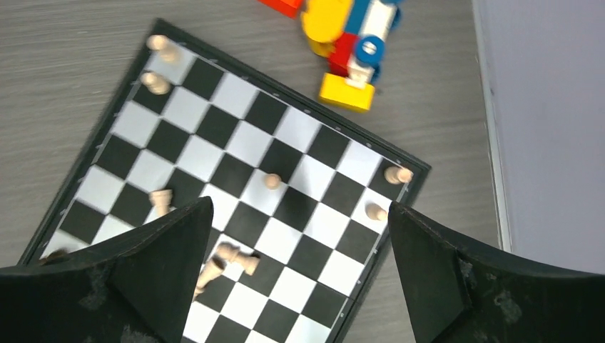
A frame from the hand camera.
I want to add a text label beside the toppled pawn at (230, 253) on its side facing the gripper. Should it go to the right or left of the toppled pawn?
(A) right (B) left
A

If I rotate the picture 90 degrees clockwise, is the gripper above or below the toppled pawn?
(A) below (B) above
A

